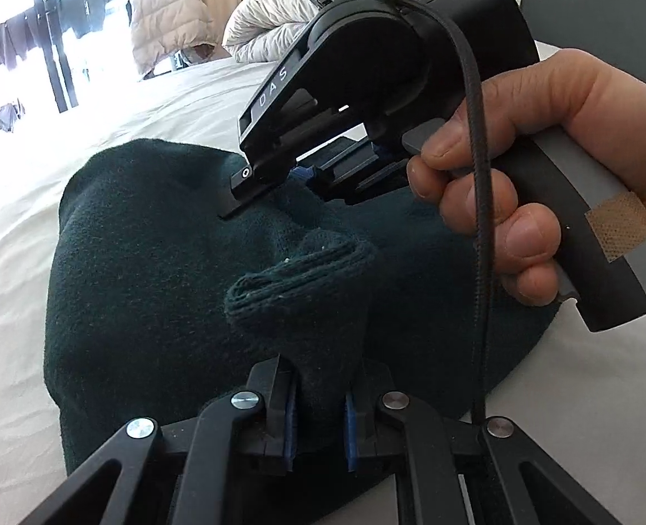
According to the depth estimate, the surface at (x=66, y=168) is 471 millimetres from the camera.
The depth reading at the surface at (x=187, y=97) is 748 millimetres.
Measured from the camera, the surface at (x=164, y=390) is 110 millimetres away.
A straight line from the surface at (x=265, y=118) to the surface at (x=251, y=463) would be 108 millimetres long.
